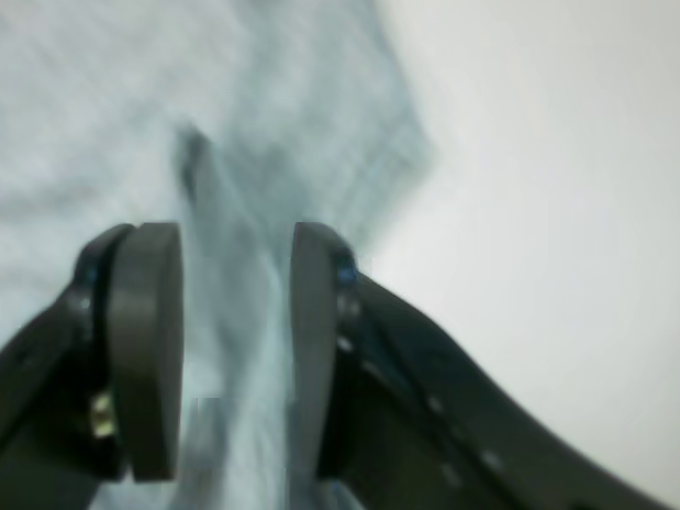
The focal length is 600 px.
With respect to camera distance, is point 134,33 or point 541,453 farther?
point 134,33

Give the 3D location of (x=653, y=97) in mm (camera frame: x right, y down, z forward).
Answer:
(122, -61, 259)

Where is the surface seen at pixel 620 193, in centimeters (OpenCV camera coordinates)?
(10.6, -2.2, 24.7)

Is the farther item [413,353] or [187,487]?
[187,487]

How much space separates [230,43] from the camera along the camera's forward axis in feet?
0.82

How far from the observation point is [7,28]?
246 millimetres

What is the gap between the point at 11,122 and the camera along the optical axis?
23.7cm

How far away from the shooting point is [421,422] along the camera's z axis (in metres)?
0.07

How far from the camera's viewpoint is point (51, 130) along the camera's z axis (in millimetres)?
237

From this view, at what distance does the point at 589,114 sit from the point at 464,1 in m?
0.07

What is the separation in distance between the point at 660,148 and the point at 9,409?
25.5 centimetres

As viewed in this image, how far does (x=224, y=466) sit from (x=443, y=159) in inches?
5.58

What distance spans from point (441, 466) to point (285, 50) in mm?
215

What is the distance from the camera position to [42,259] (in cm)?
22.4

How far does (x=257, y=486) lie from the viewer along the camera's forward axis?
0.20 metres

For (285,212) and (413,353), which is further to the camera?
(285,212)

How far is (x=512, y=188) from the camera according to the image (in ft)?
0.79

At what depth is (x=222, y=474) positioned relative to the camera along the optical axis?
20.6 cm

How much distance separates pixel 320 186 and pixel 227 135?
4.2 cm

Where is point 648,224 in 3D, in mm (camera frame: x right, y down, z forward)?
(116, -11, 245)
